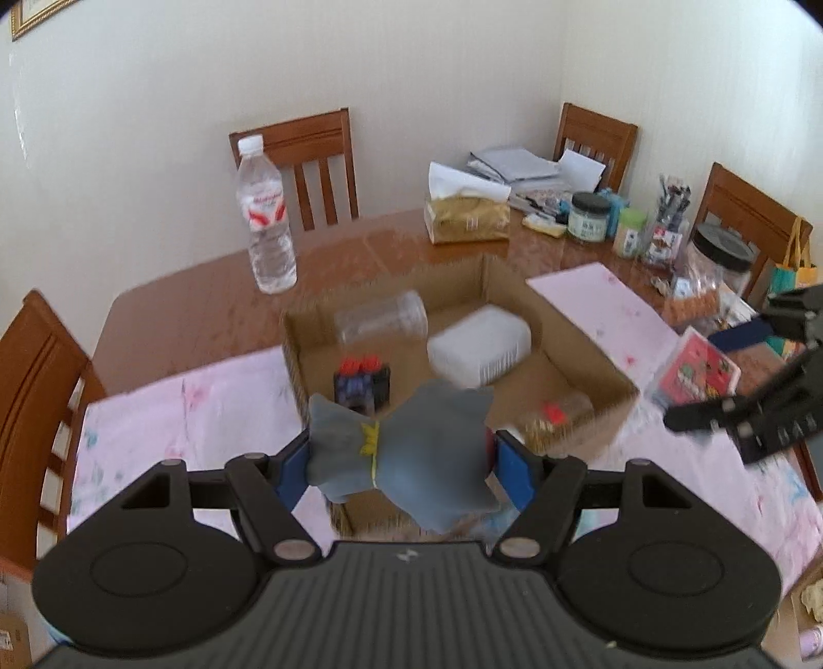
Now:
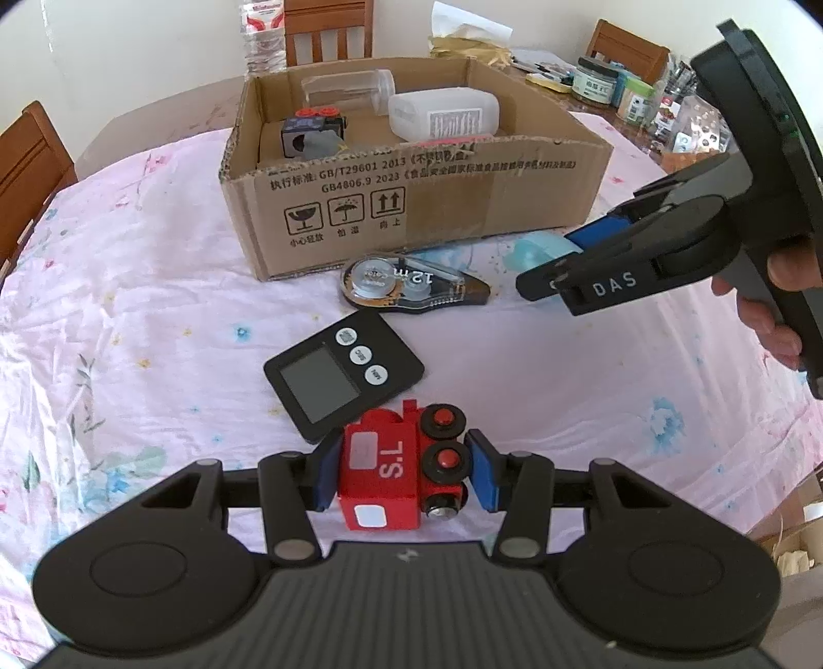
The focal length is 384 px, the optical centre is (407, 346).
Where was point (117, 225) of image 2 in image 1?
hidden
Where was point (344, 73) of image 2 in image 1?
[375, 302]
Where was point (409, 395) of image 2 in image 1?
hidden
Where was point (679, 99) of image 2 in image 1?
[671, 227]
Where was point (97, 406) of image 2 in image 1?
out of view
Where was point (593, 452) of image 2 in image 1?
hidden
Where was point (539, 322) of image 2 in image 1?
hidden
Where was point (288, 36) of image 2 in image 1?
hidden
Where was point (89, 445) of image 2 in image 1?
out of view
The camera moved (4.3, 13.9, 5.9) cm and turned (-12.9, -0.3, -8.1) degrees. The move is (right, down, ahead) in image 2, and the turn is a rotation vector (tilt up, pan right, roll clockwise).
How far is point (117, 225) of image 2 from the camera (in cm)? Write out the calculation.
Match in image 1: hidden, so can't triangulate
Depth ≈ 25.9 cm
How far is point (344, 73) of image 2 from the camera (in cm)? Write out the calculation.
Match in image 1: (375, 302)
Lens distortion: too large to triangulate
Depth ≈ 30.9 cm
